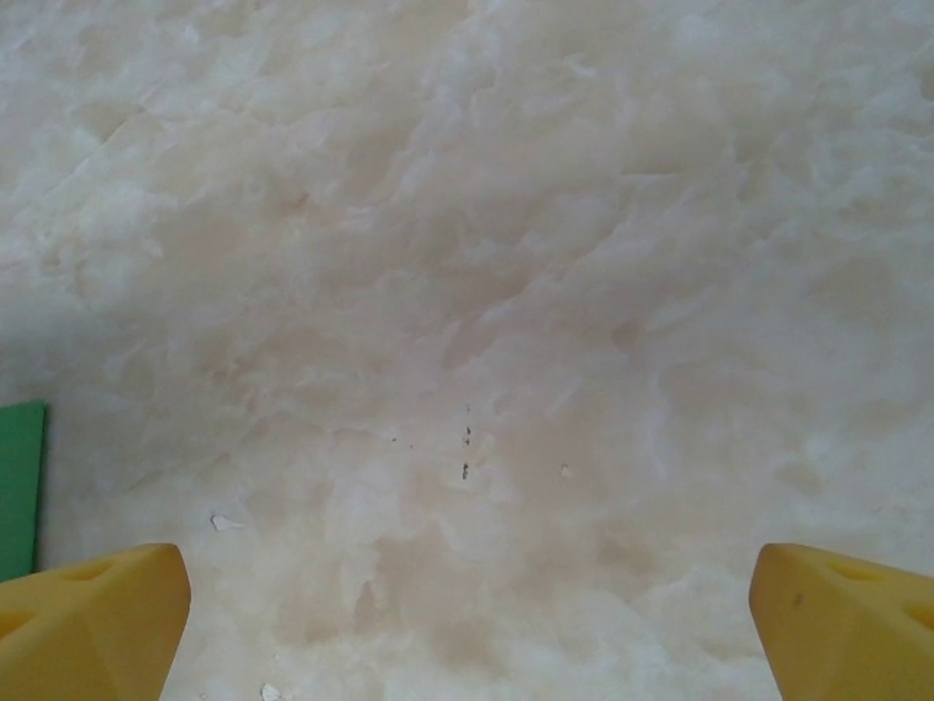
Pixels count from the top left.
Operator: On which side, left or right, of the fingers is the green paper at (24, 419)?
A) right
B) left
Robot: B) left
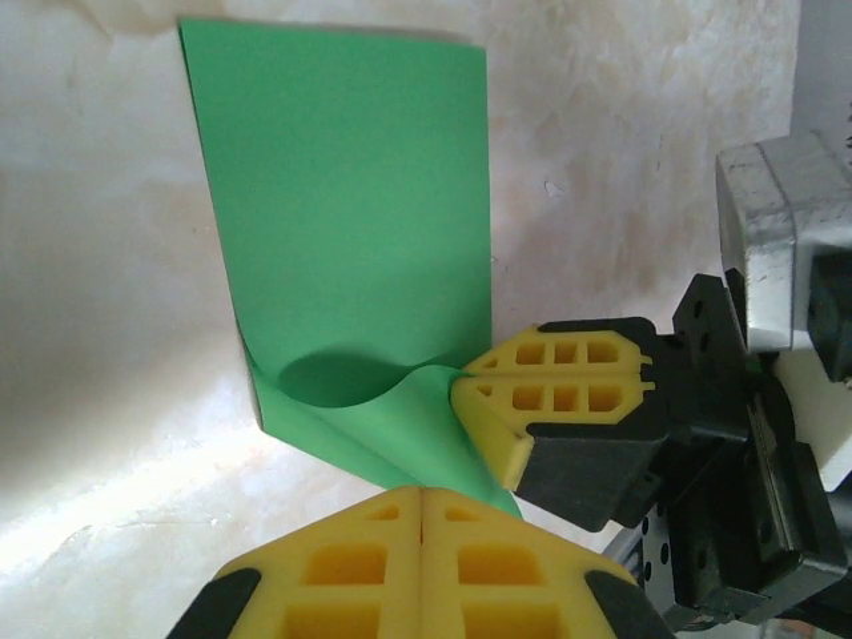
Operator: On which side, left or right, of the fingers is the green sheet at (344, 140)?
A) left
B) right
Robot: A) left
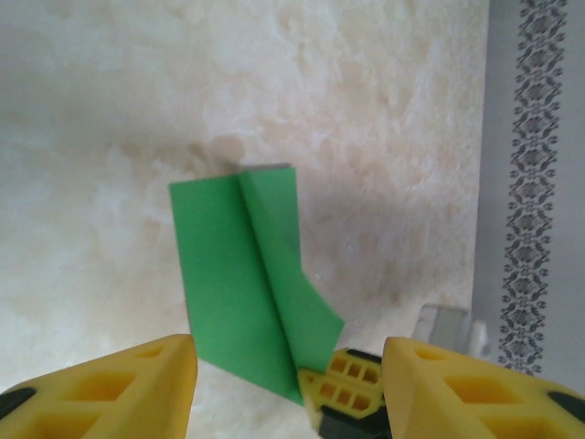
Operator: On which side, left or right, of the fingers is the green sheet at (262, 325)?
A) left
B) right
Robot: A) left
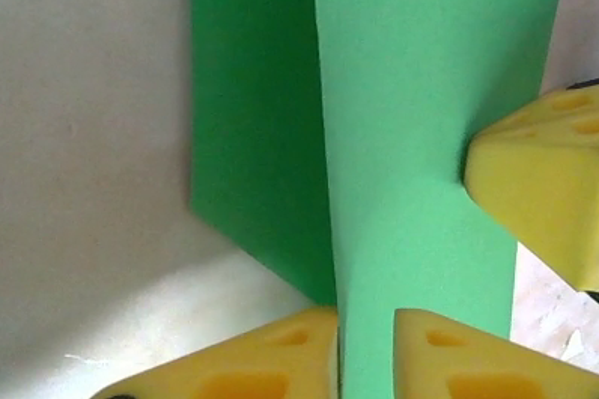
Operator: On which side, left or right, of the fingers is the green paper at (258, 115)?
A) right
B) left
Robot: B) left
